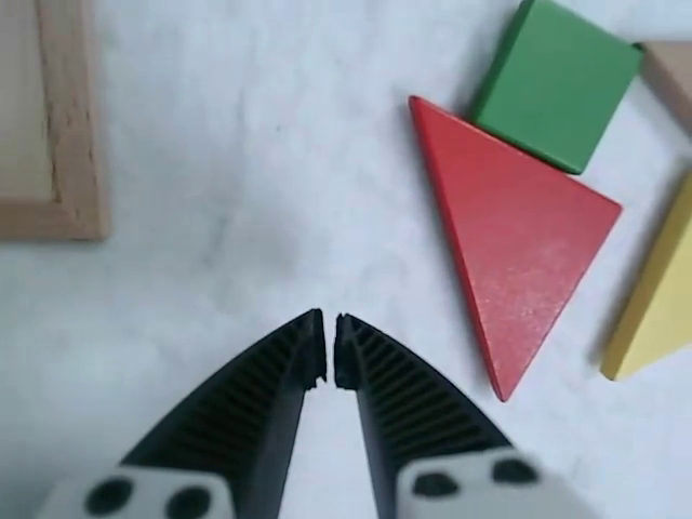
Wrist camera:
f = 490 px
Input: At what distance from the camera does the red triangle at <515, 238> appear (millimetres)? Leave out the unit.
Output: 139
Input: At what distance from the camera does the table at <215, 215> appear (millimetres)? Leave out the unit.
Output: 141
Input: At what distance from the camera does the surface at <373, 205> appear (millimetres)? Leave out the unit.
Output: 144
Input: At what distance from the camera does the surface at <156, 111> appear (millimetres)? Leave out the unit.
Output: 133
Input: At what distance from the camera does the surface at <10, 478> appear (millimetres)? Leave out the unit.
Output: 154
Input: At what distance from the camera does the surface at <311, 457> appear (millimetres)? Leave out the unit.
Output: 162
